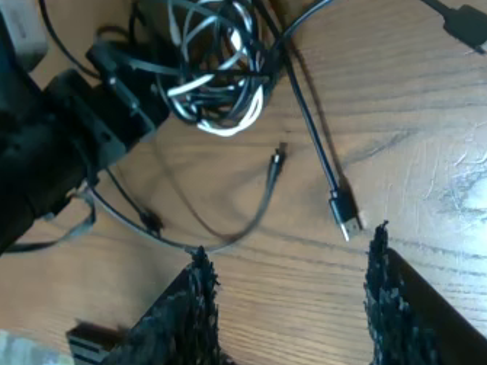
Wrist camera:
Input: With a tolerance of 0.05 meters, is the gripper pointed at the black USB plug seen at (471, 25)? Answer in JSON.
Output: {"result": false}
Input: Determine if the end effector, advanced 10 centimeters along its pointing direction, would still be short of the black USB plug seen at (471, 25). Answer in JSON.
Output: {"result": true}
